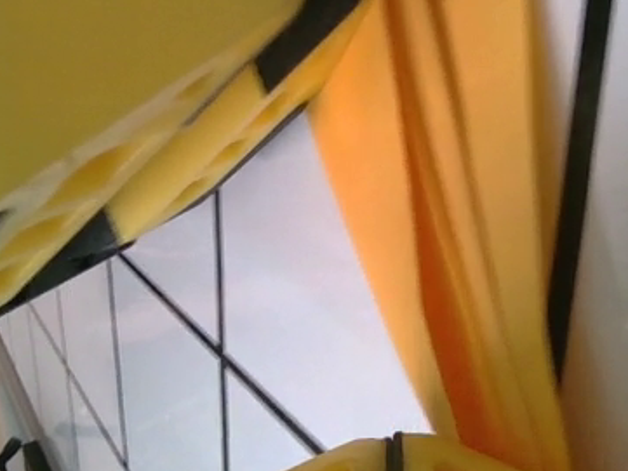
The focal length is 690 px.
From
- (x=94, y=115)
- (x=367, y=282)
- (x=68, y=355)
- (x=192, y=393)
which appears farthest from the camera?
(x=68, y=355)

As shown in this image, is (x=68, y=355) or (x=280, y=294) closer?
(x=280, y=294)

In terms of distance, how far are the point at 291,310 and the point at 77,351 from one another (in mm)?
229

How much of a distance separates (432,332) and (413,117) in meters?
0.030

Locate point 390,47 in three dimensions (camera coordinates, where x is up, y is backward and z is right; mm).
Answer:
(26, -95, 11)

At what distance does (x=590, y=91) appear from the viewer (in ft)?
0.237

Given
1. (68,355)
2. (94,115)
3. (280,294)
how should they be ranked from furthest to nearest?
(68,355)
(280,294)
(94,115)

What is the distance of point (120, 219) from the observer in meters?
0.116

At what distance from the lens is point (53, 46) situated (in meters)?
0.059

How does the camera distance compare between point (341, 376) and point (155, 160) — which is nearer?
point (155, 160)

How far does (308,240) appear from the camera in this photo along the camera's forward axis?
13.1 centimetres

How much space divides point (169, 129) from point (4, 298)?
0.118 ft

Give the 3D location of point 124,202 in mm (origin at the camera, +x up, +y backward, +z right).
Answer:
(5, -113, -30)

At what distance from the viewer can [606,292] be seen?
0.075 metres

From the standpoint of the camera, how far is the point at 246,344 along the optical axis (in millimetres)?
164

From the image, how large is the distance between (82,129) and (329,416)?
9.0 centimetres

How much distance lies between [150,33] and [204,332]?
0.438 feet

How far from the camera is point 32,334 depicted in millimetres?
459

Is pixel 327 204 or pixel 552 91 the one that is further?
pixel 327 204

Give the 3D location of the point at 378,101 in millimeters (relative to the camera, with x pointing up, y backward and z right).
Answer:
(19, -99, 9)

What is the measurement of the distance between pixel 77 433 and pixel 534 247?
0.349 m

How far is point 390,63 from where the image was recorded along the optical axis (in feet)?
0.313

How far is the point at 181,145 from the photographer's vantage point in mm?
103
